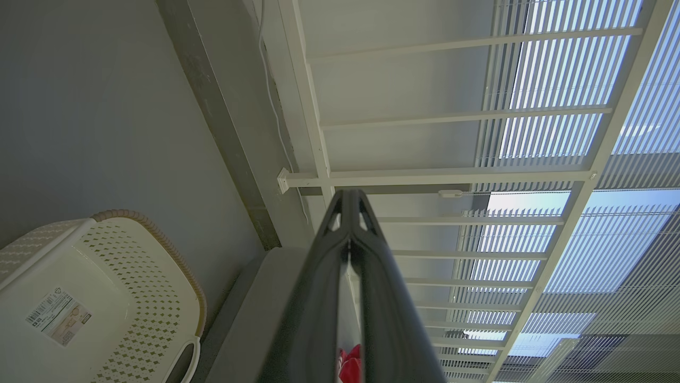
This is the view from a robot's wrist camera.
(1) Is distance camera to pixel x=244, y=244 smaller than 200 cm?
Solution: yes
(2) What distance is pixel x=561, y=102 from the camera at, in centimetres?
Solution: 81.4
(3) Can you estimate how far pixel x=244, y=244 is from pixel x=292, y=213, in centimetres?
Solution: 26.4
